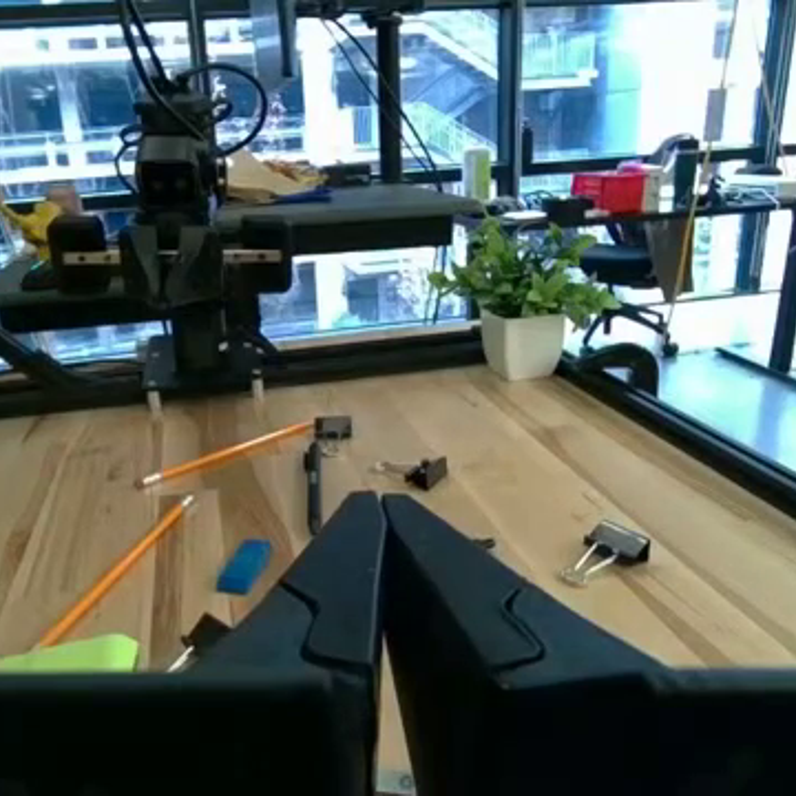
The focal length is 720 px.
**Question:** Does the binder clip at (622, 545) have to be shifted right or left in the frame to come in line with the gripper?
(A) right
(B) left
**Answer:** B

**Question:** The orange pencil at (116, 573): which way does the binder clip at (622, 545) have to move to get there, right or left?
(A) right
(B) left
**Answer:** B

